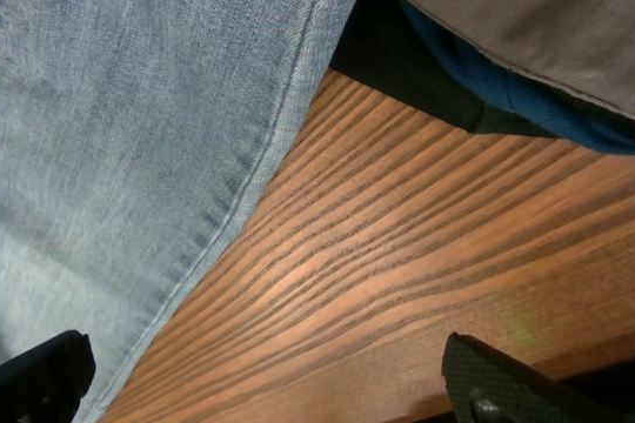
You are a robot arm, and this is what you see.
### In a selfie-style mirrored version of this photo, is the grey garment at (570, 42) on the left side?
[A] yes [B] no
A

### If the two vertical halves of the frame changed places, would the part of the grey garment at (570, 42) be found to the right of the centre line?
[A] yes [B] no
B

